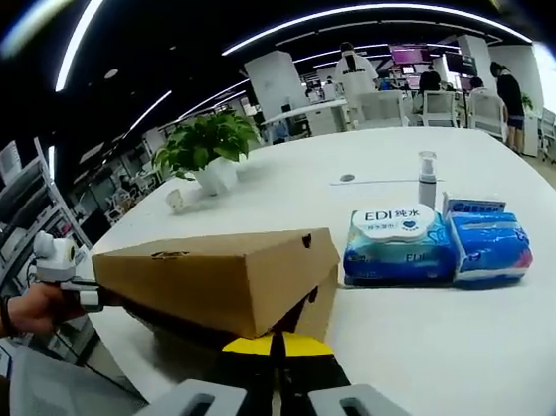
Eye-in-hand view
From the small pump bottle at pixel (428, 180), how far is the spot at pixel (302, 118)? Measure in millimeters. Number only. 4390
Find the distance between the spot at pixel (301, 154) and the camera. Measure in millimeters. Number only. 841
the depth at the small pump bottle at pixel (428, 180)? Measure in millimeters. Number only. 247
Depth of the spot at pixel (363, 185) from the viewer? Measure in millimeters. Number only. 465
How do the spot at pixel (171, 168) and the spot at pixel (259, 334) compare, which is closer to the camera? spot at pixel (259, 334)
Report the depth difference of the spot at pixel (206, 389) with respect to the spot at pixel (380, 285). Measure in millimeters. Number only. -183
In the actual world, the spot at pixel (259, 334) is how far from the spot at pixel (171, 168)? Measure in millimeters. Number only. 743
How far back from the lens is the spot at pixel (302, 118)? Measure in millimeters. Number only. 4201
